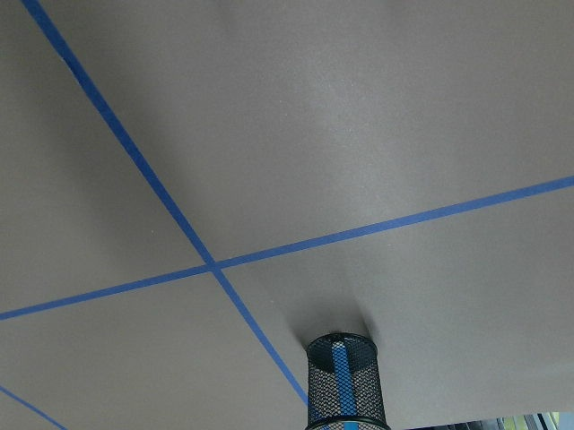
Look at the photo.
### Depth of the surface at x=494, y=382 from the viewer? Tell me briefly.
Close to 51.2 centimetres.

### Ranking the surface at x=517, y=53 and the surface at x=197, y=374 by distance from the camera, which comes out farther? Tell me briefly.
The surface at x=197, y=374 is the more distant one.

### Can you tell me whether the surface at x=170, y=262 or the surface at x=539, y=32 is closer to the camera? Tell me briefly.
Pretty sure it's the surface at x=539, y=32.

